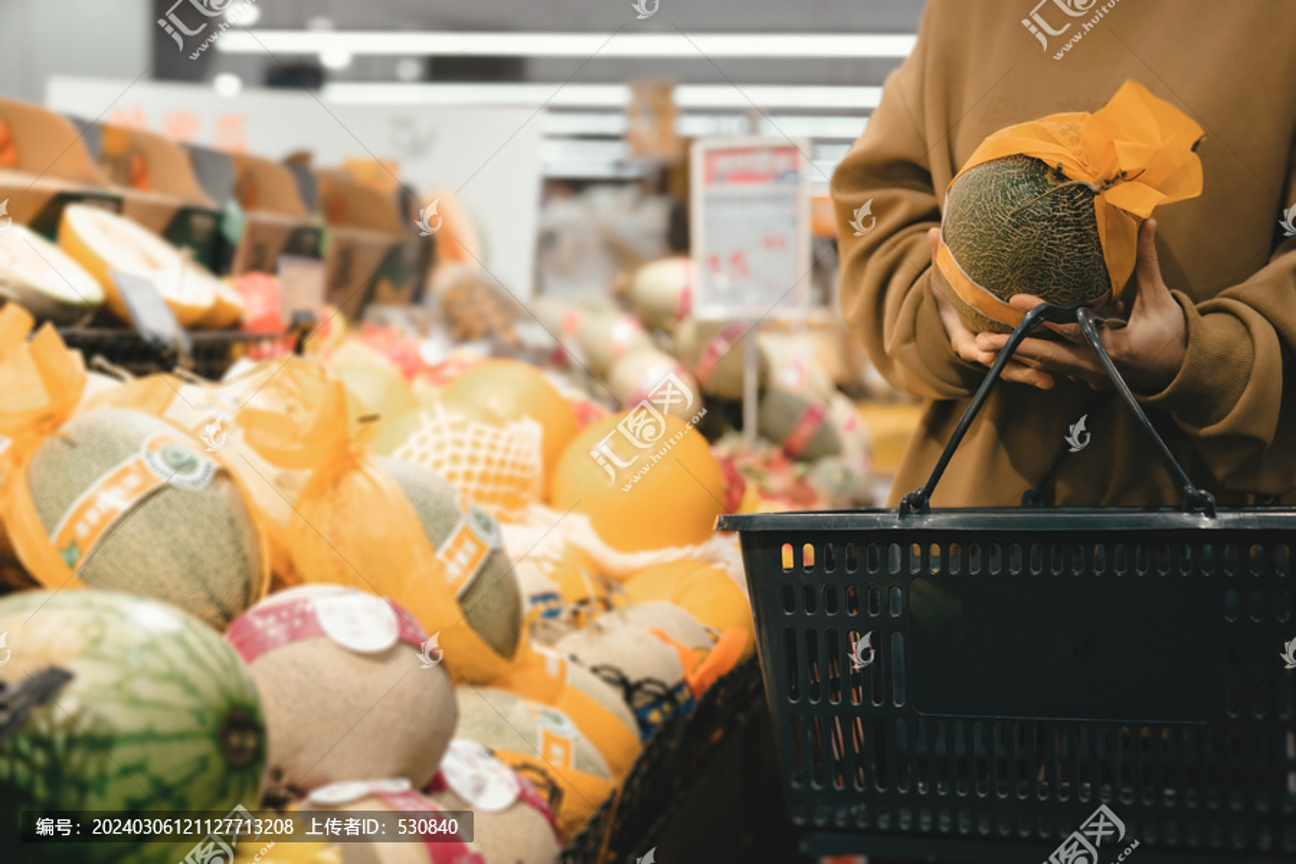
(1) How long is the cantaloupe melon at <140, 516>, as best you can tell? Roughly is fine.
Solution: My estimate is 0.2 m.
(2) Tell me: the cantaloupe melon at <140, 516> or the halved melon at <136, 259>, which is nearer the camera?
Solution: It's the cantaloupe melon.
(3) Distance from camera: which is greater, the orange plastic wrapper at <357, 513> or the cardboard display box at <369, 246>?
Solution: The cardboard display box, it's more distant.
